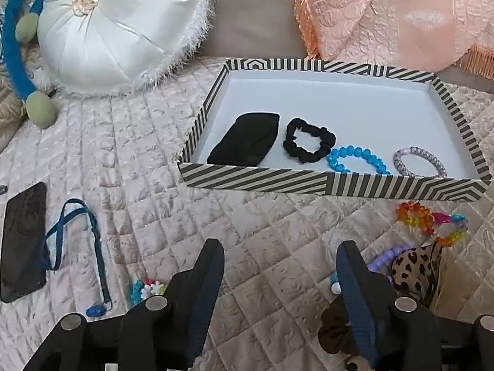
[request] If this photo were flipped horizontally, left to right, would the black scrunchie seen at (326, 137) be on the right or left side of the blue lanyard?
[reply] left
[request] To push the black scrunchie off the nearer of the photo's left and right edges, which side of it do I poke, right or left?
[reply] left
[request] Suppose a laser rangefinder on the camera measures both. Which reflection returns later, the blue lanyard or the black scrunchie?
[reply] the black scrunchie
